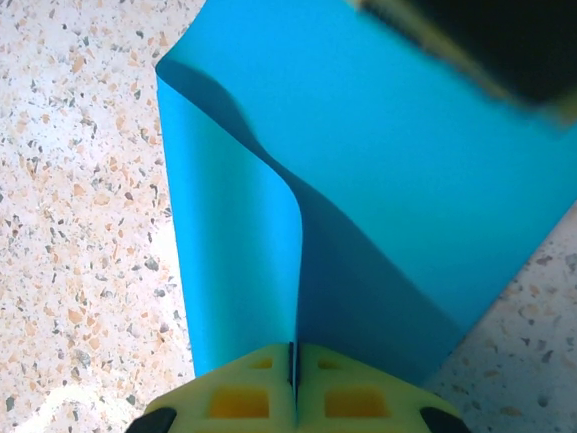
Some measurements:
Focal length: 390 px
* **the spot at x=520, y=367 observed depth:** 8.0 cm
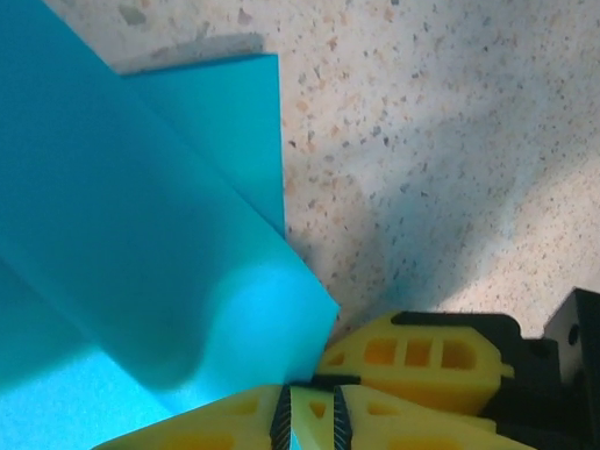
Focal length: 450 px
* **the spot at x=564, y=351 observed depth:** 13.2 cm
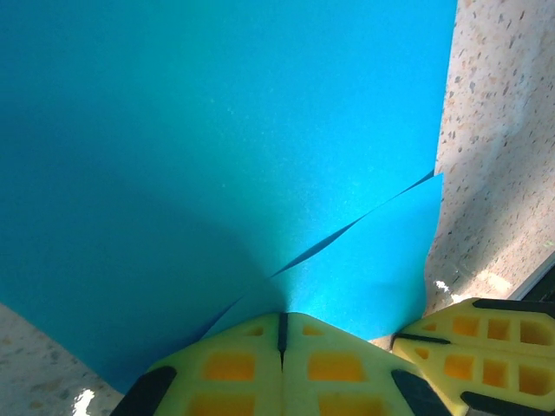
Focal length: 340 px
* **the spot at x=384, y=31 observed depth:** 7.0 cm
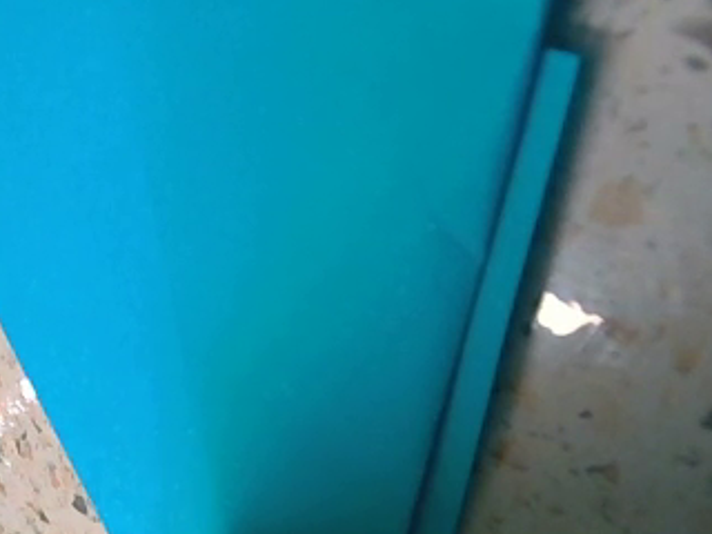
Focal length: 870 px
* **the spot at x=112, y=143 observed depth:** 8.2 cm
